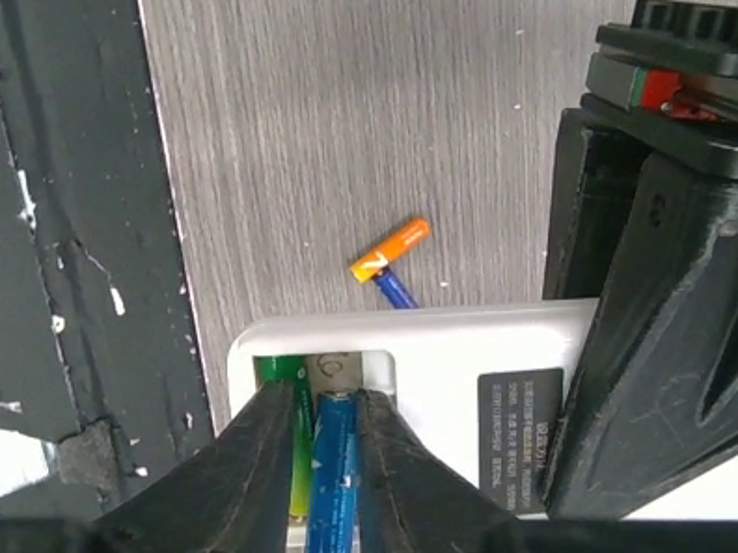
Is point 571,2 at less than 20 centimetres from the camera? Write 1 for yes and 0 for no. 0
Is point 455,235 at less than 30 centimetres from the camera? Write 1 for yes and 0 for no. 0
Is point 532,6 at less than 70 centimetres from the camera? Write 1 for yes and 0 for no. 1
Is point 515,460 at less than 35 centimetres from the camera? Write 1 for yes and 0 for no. 1
